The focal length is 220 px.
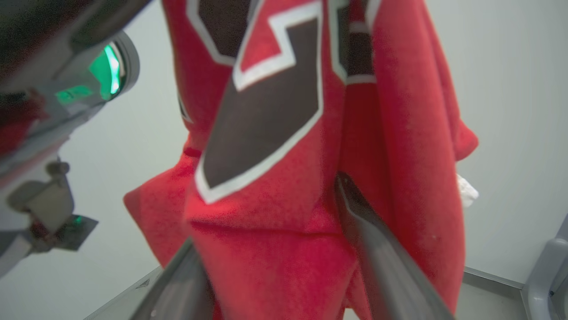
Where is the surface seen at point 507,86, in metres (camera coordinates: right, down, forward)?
(0.452, -0.147, 0.417)

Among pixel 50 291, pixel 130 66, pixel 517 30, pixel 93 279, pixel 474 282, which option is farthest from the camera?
pixel 474 282

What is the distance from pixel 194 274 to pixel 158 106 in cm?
64.2

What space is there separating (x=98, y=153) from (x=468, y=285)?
1.06m

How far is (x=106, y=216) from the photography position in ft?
1.75

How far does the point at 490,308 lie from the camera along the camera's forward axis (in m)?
0.54

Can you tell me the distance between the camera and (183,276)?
0.06 meters

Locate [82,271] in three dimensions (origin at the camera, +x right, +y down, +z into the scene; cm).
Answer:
(-49.8, 27.6, 50.9)

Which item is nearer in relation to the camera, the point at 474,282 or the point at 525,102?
the point at 525,102

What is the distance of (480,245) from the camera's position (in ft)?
1.78

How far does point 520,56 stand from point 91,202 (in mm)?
974

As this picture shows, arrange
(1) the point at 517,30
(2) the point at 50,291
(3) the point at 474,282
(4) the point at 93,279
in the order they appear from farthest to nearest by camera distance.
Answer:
(3) the point at 474,282
(4) the point at 93,279
(2) the point at 50,291
(1) the point at 517,30

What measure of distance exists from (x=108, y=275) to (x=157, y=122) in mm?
432

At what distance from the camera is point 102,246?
21.17 inches

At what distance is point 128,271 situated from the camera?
0.60 m

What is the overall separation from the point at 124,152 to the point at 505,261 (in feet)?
3.30

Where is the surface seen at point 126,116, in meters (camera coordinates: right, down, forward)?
(-0.396, -0.108, 0.536)

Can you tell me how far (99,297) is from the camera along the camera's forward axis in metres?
0.55

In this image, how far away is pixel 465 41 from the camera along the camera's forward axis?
429mm

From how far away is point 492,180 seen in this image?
1.587 feet

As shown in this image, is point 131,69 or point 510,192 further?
point 510,192

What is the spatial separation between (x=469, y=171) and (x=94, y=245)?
93.3cm
